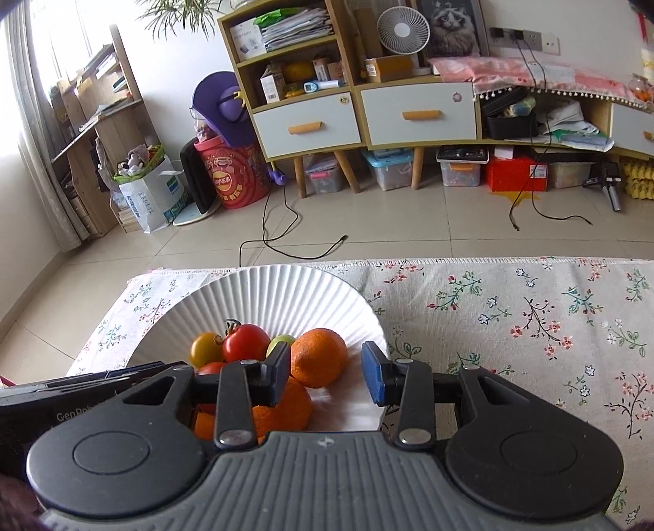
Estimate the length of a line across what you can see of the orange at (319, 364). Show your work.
Actual span ≈ 3.5 cm
Opposite edges: (319, 328), (320, 388)
Span in the image = √((320 - 319)² + (388 - 328)²) = 60 px
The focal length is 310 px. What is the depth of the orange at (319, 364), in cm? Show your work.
Distance from the camera = focal length × actual span / span in the image = 310 × 3.5 / 60 = 18.1 cm
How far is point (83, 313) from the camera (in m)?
1.032
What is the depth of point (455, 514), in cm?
3.4
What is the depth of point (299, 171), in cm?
110.7
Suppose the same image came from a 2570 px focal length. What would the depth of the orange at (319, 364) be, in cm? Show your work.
Distance from the camera = focal length × actual span / span in the image = 2570 × 3.5 / 60 = 149.9 cm
